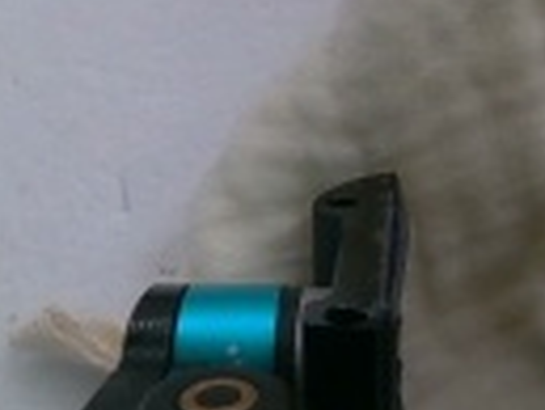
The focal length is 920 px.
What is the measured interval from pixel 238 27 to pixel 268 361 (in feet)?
0.24

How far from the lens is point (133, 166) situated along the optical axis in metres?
0.13

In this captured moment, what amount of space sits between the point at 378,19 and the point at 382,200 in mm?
49

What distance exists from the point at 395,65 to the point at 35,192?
52mm

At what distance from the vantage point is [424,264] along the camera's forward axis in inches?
4.22

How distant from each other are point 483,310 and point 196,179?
1.73 inches

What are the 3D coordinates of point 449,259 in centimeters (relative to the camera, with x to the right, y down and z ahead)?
(2.1, 0.7, 10.8)

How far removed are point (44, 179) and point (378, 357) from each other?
0.230 feet

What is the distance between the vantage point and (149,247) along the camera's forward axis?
12.4 centimetres

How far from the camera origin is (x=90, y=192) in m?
0.13

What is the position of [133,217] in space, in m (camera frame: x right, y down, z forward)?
(-0.018, 0.002, 0.127)

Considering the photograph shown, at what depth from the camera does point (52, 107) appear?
137mm

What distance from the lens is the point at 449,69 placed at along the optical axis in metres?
0.13

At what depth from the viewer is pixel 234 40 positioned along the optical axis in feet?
0.46

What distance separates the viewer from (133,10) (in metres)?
0.15

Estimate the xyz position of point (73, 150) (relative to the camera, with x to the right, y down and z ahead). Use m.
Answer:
(-0.027, -0.008, 0.133)

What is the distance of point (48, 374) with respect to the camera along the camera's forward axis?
117mm
